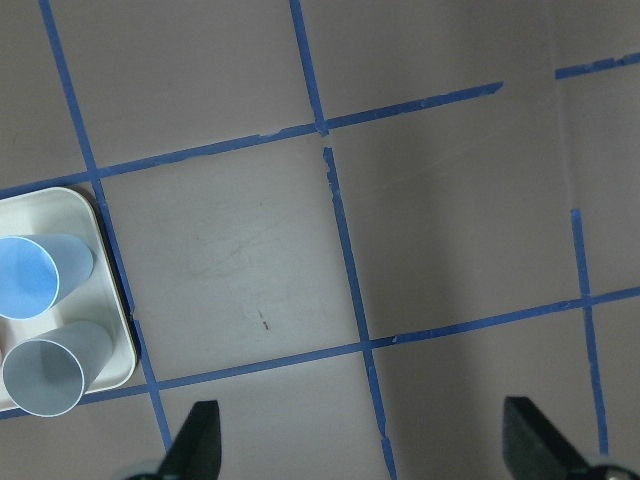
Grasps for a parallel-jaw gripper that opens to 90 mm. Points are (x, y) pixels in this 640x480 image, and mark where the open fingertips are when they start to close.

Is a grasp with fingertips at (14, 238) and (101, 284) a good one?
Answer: No

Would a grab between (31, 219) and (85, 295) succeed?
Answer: Yes

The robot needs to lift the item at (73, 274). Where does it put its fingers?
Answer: [[37, 216], [89, 294]]

